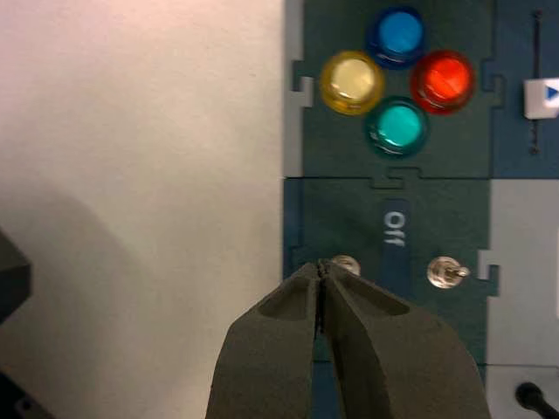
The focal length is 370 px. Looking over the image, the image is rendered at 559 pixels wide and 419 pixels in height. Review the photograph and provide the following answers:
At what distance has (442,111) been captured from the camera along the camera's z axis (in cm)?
19.0

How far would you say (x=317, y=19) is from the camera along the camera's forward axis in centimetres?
19.8

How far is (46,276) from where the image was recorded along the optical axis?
305mm

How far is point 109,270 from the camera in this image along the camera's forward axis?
0.982 ft

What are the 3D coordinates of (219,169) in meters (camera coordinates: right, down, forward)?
(-0.046, -0.031, 0.289)

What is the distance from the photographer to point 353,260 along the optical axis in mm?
197

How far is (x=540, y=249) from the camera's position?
0.620ft

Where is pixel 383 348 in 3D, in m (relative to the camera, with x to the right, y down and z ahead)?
(0.021, 0.028, 0.074)

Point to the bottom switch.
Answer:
[348, 264]

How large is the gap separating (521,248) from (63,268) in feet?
1.057

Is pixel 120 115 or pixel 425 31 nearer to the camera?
pixel 425 31

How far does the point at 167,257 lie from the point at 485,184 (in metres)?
0.228

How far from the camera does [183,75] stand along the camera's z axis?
0.954 feet

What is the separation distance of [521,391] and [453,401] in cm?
16.4

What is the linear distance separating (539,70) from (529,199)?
68mm

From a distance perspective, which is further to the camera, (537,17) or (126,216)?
(126,216)

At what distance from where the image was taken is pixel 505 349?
0.627ft
